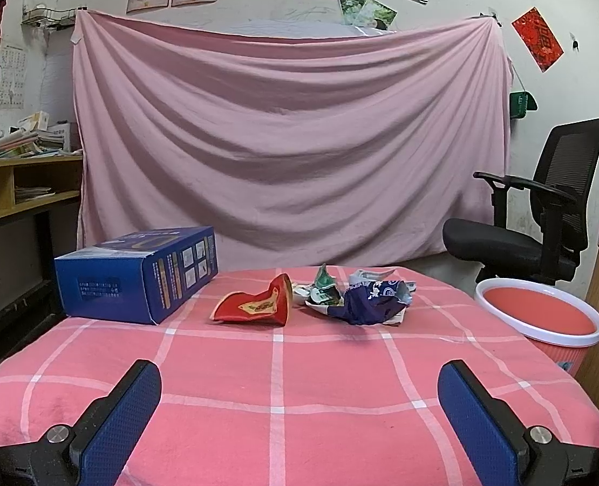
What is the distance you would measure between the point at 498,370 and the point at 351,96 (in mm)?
1151

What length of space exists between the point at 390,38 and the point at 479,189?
2.422 feet

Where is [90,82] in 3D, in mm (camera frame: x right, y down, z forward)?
(-788, -634, 969)

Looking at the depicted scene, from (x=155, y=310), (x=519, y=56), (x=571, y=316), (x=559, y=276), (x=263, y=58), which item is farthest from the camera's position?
(x=519, y=56)

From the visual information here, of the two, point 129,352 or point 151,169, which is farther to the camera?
point 151,169

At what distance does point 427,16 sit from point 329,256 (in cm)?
117.0

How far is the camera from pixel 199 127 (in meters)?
1.102

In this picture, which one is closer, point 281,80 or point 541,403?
point 541,403

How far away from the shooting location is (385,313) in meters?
0.322

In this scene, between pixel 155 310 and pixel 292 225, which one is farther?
pixel 292 225

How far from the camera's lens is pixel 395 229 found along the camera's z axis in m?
1.292

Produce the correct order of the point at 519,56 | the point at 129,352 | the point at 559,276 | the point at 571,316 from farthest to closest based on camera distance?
the point at 519,56 → the point at 559,276 → the point at 571,316 → the point at 129,352

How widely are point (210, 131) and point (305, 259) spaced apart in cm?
59.2

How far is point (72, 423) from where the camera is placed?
0.158m

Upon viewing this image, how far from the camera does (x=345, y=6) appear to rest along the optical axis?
1109 millimetres

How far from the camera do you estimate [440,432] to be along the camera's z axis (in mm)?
178

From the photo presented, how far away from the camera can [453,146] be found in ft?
4.053

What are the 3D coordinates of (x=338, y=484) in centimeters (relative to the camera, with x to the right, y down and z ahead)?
(2.2, 13.1, 14.4)

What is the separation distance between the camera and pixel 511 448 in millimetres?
55

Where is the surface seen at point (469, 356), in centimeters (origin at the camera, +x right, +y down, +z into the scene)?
(16.2, 10.5, 26.9)

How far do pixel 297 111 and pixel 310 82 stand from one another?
124 millimetres

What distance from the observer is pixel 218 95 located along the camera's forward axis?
111.6cm

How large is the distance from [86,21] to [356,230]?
4.651 ft
